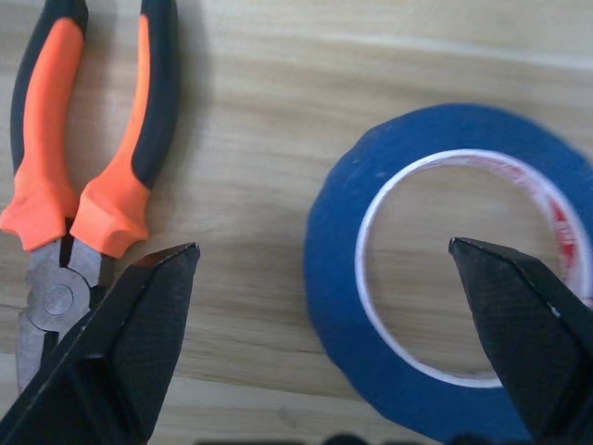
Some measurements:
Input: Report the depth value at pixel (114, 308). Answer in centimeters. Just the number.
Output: 6.5
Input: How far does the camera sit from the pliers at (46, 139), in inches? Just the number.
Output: 4.7
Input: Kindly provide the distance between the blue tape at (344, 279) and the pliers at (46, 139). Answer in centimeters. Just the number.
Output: 10.9
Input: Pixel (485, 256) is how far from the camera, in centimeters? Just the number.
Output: 8.7
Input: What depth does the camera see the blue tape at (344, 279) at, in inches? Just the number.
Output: 4.7
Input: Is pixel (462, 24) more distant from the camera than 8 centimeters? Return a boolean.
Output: True
